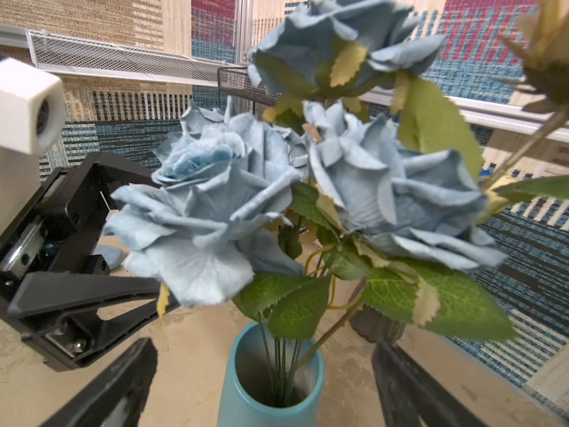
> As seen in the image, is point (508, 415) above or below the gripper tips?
In the image, point (508, 415) is below the gripper tips.
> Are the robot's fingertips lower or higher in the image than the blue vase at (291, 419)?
In the image, the robot's fingertips appear higher than the blue vase at (291, 419).
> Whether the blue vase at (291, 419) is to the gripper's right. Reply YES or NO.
YES
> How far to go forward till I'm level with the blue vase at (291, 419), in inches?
Counting only the direction the gripper points, the blue vase at (291, 419) is ahead of the jaw tips by 1.1 in.
